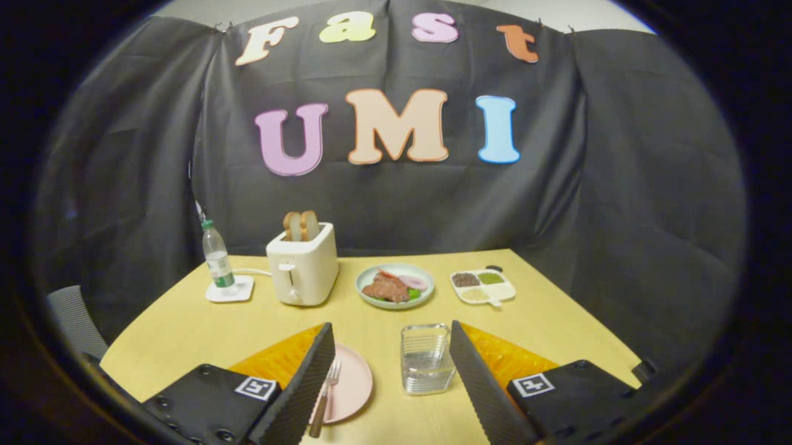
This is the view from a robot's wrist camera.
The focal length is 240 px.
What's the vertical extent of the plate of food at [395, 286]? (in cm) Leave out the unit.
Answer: 5
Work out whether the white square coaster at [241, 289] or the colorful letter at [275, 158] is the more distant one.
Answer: colorful letter
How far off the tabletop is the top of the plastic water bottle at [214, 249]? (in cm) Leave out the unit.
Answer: 21
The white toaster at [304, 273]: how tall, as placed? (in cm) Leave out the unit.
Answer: 17
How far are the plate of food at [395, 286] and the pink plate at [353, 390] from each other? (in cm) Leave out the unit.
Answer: 31
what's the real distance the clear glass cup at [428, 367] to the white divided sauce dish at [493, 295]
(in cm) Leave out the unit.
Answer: 30
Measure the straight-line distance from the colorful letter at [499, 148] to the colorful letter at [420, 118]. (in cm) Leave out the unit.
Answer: 32
